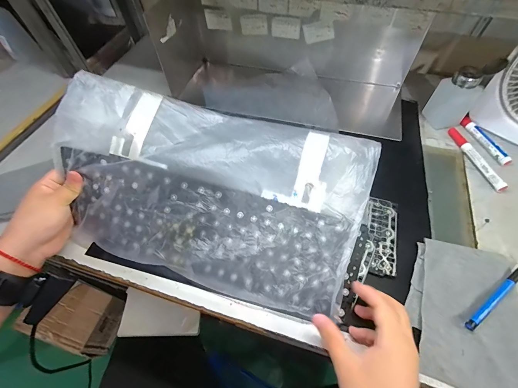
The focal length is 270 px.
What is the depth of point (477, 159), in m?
0.46
